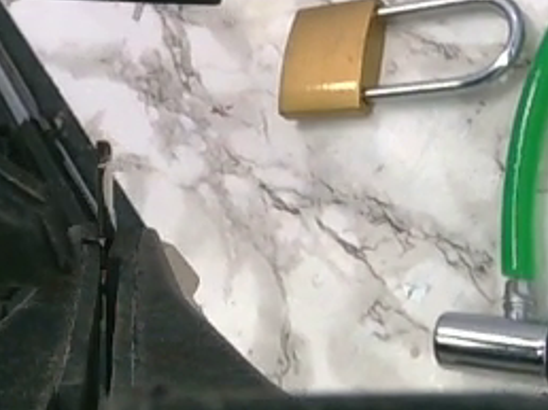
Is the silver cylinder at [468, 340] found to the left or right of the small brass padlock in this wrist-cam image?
Right.
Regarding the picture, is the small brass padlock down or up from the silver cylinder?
Up.
